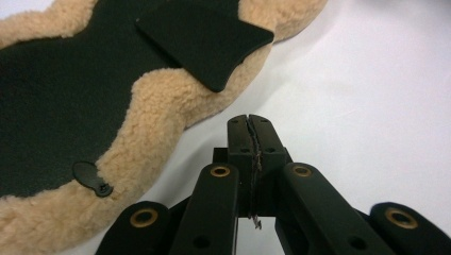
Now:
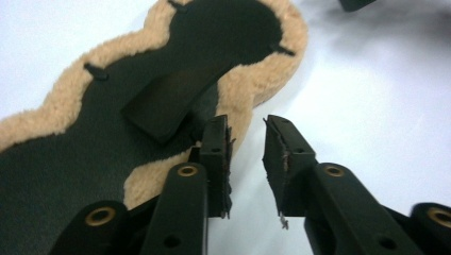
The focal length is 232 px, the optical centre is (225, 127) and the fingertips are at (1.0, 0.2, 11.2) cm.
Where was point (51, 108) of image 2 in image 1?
[59, 11]
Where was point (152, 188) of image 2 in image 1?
[162, 91]
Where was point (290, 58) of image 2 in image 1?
out of view
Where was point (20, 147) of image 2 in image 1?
[25, 45]
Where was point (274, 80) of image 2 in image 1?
[299, 9]
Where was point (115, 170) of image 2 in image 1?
[124, 74]
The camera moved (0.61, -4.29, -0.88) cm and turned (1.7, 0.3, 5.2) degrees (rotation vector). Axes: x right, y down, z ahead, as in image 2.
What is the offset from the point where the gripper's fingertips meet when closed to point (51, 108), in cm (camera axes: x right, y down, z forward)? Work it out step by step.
Match in image 1: (59, 11)
Lens distortion: small
Without the rotation = (59, 11) rotated by (-1.7, -0.3, -5.2) degrees = (50, 34)
Disparity in y = 34 - 108 = -74 px
Pixels from centre = 34 - 127 = -93 px
Depth = (focal length · move down - pixels from centre · move ahead) / disparity = (232 · (-4.29) - (-93) · (-0.88)) / (-74) = (-995.28 - 81.84) / (-74) = -1077.12 / (-74) = 14.6 cm
Right of the camera ≈ -11.1 cm
Down from the camera ≈ -1.2 cm
From the fingertips = (right, down, depth) - fingertips = (-11.1, -1.2, 14.6) - (1.0, 0.2, 11.2) = (-12.1, -1.4, 3.4) cm
Would the fingertips close on that exact spot? no
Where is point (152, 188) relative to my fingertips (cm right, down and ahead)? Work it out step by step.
Match in image 1: (162, 91)
Lens distortion: small
Without the rotation = (162, 91) rotated by (-1.7, -0.3, -5.2) degrees = (158, 104)
Disparity in y = 104 - 188 = -84 px
Pixels from centre = 104 - 127 = -23 px
Depth = (focal length · move down - pixels from centre · move ahead) / disparity = (232 · (-4.29) - (-23) · (-0.88)) / (-84) = (-995.28 - 20.24) / (-84) = -1015.52 / (-84) = 12.1 cm
Right of the camera = (x - centre x) · depth / focal length = (152 - 225) · 12.1 / 232 = -3.8 cm
Down from the camera = (y - centre y) · depth / focal length = (188 - 127) · 12.1 / 232 = 3.2 cm
From the fingertips = (right, down, depth) - fingertips = (-3.8, 3.2, 12.1) - (1.0, 0.2, 11.2) = (-4.8, 3.0, 0.9) cm
Would the fingertips close on that exact spot? no
